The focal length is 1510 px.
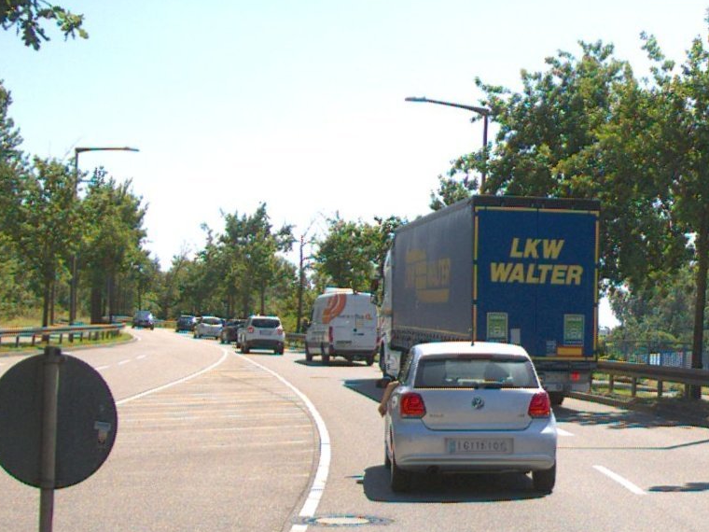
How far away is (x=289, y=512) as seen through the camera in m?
13.5

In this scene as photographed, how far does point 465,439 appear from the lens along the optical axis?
14.2 meters

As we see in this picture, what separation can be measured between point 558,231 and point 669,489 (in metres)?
14.7

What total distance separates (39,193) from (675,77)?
40370 millimetres

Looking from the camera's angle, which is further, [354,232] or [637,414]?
[354,232]

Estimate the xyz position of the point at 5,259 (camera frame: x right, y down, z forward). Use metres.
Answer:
(-17.81, -0.27, 81.35)

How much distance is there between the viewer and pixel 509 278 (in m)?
29.2

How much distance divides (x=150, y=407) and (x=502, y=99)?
17154mm

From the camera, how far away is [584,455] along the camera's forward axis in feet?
61.8

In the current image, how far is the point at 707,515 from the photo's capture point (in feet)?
42.2

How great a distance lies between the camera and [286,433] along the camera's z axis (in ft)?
74.9

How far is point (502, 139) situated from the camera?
42.9 meters

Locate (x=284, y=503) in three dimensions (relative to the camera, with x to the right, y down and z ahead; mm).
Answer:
(-642, 2078, 13975)

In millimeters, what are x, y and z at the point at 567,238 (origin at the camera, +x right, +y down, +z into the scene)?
(4167, -526, 29354)

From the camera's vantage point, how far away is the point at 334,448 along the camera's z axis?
799 inches

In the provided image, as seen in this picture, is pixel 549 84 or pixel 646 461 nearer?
pixel 646 461

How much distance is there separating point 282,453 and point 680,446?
5494 mm

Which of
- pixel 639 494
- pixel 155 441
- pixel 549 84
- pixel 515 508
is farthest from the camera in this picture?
pixel 549 84

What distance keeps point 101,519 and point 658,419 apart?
50.8 feet

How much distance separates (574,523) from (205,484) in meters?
4.64

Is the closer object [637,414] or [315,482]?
[315,482]

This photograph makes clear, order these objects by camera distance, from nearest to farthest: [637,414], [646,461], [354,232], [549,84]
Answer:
[646,461], [637,414], [549,84], [354,232]

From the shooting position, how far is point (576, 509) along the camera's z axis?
44.7ft
